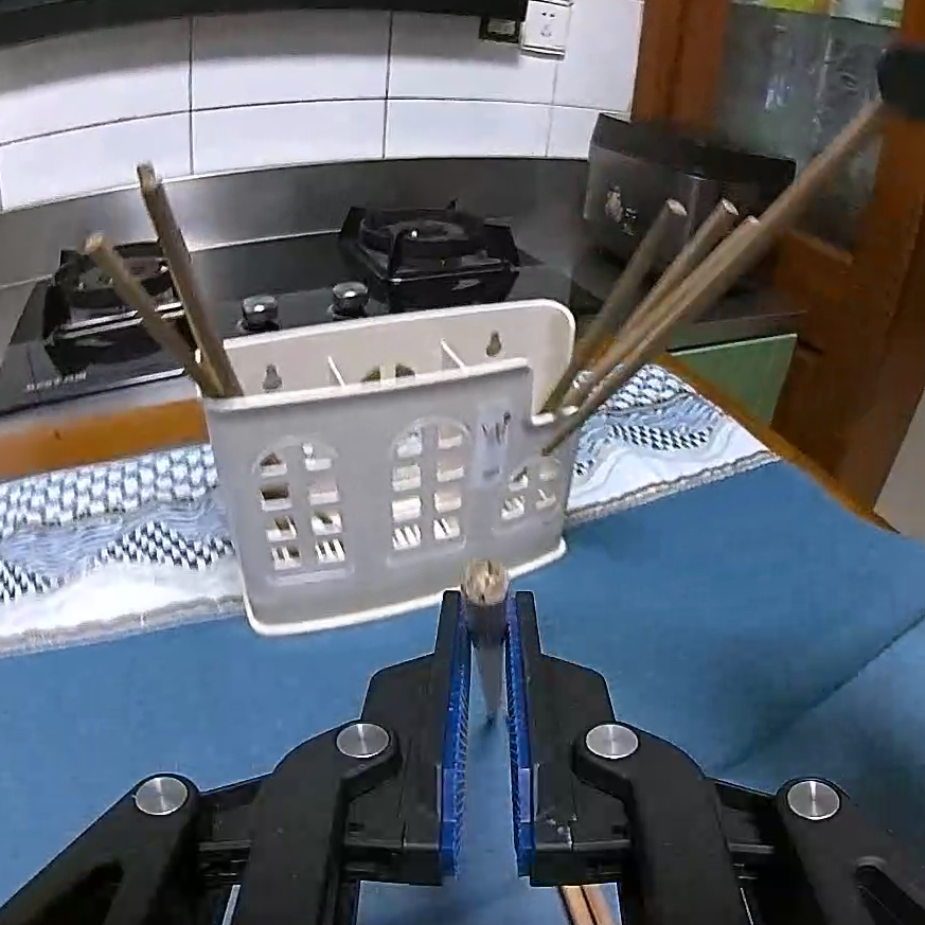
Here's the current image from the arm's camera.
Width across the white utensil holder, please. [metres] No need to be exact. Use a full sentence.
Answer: The real-world width of the white utensil holder is close to 0.16 m.
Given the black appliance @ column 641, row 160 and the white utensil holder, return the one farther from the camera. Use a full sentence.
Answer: For the black appliance @ column 641, row 160 versus the white utensil holder, the deeper object is the black appliance.
